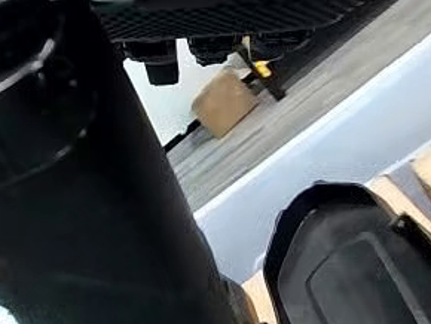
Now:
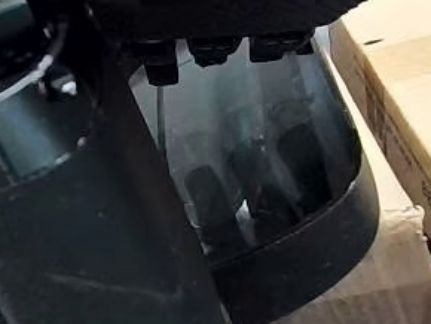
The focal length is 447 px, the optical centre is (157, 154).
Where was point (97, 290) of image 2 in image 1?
on the gripper
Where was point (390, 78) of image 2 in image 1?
out of view
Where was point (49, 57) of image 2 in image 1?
on the gripper
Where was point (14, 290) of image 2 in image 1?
on the gripper
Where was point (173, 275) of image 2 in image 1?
on the gripper
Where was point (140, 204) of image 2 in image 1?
on the gripper
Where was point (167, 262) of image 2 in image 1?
on the gripper
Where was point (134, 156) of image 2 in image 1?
on the gripper
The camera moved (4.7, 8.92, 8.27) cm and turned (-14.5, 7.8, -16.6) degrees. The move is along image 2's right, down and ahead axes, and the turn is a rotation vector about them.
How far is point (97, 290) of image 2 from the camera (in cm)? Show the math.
Same point in image 1: it moves with the camera, so can't triangulate
Depth by eye ≈ 6.1 cm
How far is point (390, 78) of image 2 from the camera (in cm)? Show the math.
Same point in image 1: out of view, so can't triangulate
Depth by eye ≈ 25.0 cm
